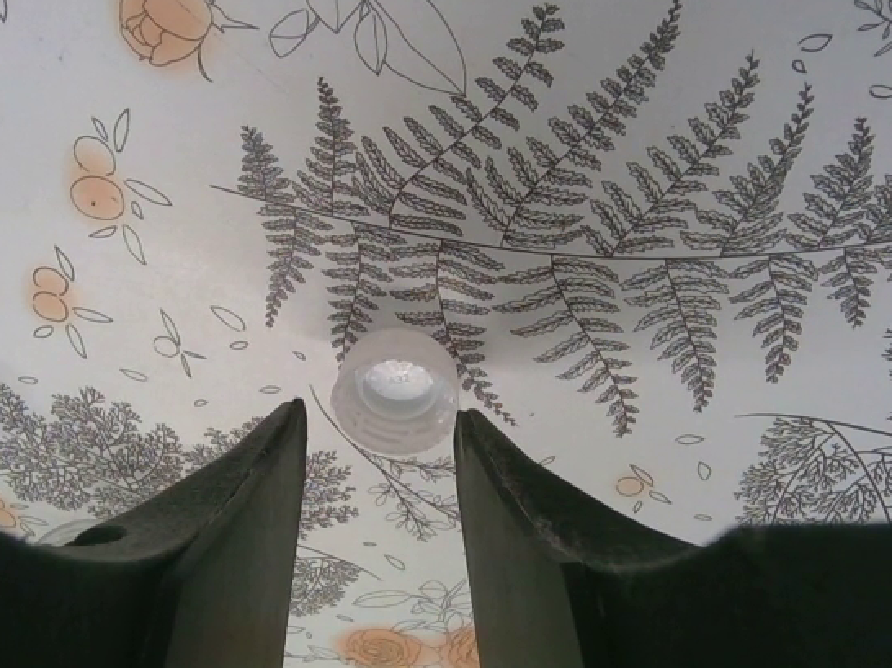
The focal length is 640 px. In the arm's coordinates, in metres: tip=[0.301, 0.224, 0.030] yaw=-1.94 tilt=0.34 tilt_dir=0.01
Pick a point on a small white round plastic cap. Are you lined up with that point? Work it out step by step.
Small white round plastic cap: pixel (392, 399)
Going straight down, the gripper lands at: (387, 384)
Error right in the image ≈ 0.001 m
Error up in the image ≈ -0.004 m
Image right, in the arm's axes = (cos(yaw), sin(yaw)) = (cos(-1.94), sin(-1.94)) = (-0.361, -0.933)
Image up, in the arm's axes = (-sin(yaw), cos(yaw)) = (0.933, -0.361)
Move = error right * image right + error up * image up = 0.001 * (-0.361, -0.933) + (-0.004) * (0.933, -0.361) = (-0.004, 0.001) m
Goal = tip + move = (0.301, 0.224) + (-0.004, 0.001) = (0.297, 0.225) m
Length of the move = sqrt((-0.004)^2 + 0.001^2) = 0.004 m
Lined up (within 0.02 m)? 0.004 < 0.02, so yes
